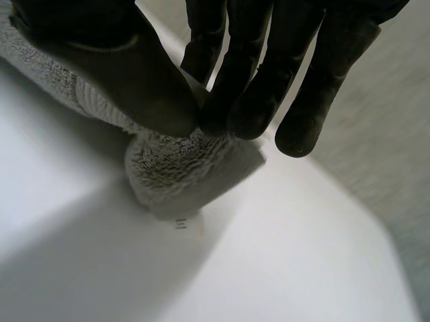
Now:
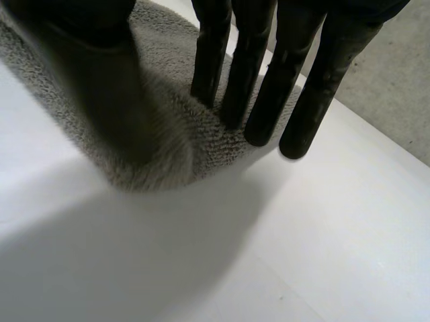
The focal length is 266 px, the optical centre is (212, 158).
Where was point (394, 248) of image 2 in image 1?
[229, 245]
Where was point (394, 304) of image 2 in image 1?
[198, 297]
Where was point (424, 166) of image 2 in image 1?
[314, 167]
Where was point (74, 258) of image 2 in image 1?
out of view
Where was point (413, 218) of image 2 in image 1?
[270, 216]
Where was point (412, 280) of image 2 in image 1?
[234, 273]
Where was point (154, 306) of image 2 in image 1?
out of view
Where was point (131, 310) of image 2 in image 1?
out of view
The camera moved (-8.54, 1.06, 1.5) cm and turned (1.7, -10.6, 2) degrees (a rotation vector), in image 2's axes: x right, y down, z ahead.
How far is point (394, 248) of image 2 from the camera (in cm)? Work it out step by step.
Same point in image 1: (229, 245)
Lens distortion: small
With the camera's turn undone = (229, 245) rotated by (-1.7, 10.6, -2) degrees = (283, 255)
Parallax in x = 283 − 394 = -111 px
Pixels from centre = 283 − 212 = 71 px
Depth = (focal length × move right − pixels from centre × move ahead) / parallax = (266 × (-8.54) − 71 × 1.5) / (-111) = (-2271.64 − 106.5) / (-111) = -2378.14 / (-111) = 21.4 cm
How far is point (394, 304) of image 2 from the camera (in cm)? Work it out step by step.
Same point in image 1: (198, 297)
Lens distortion: small
With the camera's turn undone = (198, 297) rotated by (-1.7, 10.6, -2) degrees = (253, 308)
Parallax in x = 253 − 394 = -141 px
Pixels from centre = 253 − 212 = 41 px
Depth = (focal length × move right − pixels from centre × move ahead) / parallax = (266 × (-8.54) − 41 × 1.5) / (-141) = (-2271.64 − 61.5) / (-141) = -2333.14 / (-141) = 16.5 cm
